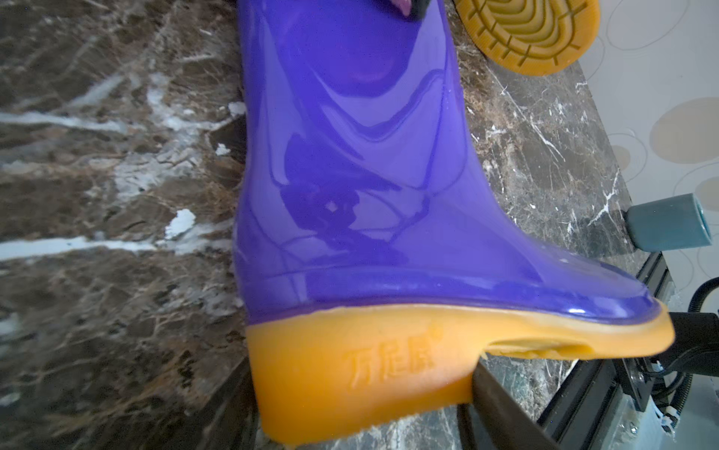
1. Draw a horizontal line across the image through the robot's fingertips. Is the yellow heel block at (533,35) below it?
no
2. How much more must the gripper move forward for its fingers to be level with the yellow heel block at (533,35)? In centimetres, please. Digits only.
23.5
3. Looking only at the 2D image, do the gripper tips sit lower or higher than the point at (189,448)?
higher
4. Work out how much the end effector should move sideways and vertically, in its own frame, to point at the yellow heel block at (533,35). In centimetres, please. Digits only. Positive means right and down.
(+17.4, -13.2)
